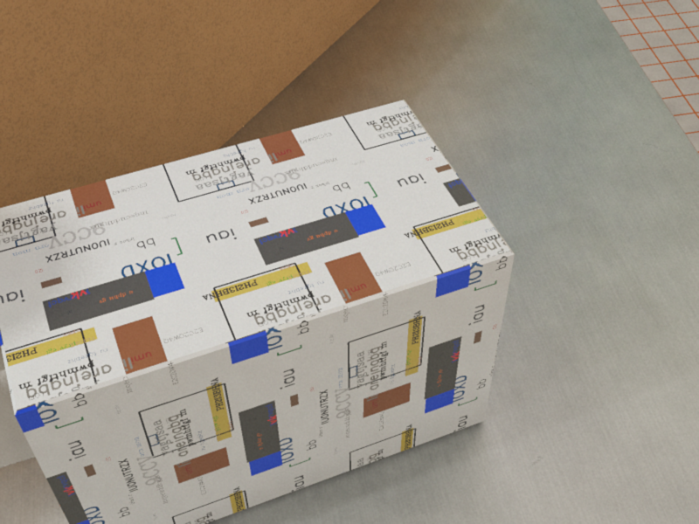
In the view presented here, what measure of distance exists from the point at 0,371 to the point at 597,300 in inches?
8.13

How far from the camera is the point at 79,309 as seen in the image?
22.9cm

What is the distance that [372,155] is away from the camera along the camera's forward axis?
0.870 ft

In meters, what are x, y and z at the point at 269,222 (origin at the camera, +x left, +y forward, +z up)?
(0.021, 0.248, 0.010)

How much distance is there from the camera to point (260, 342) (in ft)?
0.74

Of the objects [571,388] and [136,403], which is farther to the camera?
[571,388]

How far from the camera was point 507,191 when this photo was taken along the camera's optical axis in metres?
0.37

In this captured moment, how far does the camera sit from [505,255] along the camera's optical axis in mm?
240

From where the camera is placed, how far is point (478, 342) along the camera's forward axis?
10.41 inches

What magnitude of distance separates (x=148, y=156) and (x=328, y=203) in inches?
4.78

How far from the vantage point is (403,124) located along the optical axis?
274 millimetres

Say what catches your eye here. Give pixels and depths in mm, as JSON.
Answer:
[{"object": "box", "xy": [249, 319], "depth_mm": 226}]

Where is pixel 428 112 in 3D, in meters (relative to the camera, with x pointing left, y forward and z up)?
(-0.034, 0.404, 0.064)

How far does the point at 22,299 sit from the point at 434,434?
13.1 cm

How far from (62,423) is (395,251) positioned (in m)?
0.09

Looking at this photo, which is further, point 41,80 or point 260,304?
point 41,80

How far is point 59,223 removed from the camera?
0.814 ft
